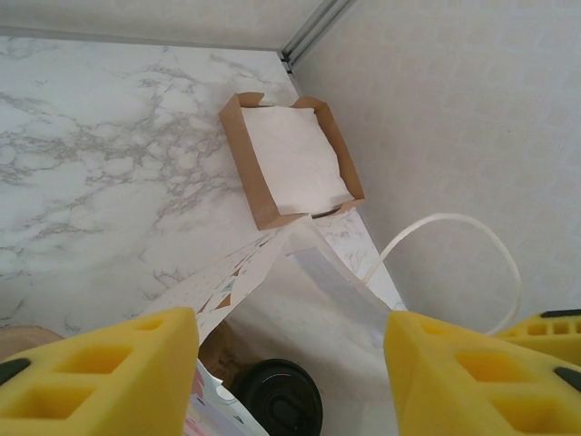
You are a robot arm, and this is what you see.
1. how much do we shift the wrist sideways to center the fingers on the cardboard box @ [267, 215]
(in cm)
left by 4.0cm
2. In gripper-forward terms, how far away is the cardboard box from the tips in cm?
38.1cm
